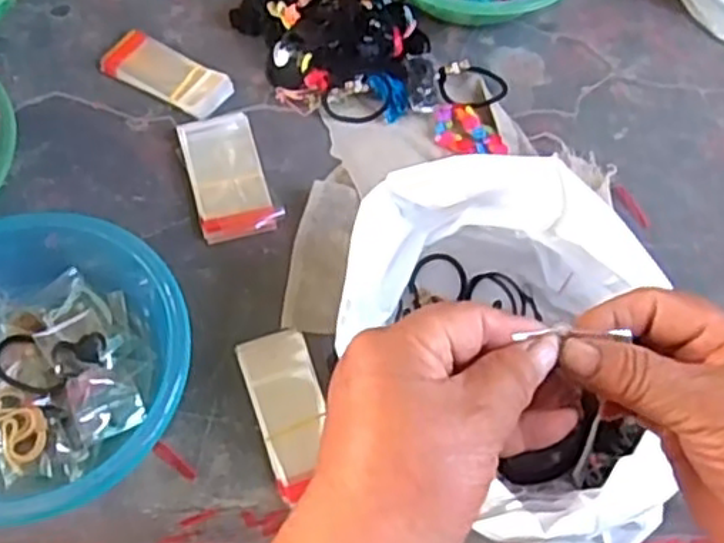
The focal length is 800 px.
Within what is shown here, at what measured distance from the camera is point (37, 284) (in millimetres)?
683

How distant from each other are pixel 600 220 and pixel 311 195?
0.267 meters

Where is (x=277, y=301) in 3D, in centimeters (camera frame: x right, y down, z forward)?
(-7.2, 2.5, 68.0)

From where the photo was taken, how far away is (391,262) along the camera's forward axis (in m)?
0.625

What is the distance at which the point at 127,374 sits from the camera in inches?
24.60

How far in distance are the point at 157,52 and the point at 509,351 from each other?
0.598 metres

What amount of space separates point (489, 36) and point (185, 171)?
357 mm

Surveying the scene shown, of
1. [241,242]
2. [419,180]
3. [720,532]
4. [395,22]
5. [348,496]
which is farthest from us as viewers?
[395,22]

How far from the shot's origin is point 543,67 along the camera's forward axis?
825 millimetres

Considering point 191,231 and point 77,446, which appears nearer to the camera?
point 77,446

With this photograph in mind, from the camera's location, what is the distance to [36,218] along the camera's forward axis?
2.185ft

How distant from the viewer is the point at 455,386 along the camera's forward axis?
274mm

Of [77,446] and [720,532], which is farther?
[77,446]

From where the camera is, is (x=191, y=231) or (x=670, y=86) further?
(x=670, y=86)

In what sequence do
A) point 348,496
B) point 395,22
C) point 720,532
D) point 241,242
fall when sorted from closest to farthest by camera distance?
point 348,496
point 720,532
point 241,242
point 395,22

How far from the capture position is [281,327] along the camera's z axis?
0.668 metres

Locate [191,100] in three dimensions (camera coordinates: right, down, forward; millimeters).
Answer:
(-164, -164, 754)

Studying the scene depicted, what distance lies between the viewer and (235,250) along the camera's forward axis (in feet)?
2.298

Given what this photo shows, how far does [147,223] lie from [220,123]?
4.58 inches

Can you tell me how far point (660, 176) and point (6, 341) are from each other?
0.601 meters

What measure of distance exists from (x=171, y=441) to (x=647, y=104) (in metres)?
0.565

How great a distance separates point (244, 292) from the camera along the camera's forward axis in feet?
2.246

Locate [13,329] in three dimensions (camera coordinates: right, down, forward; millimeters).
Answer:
(-276, 46, 632)
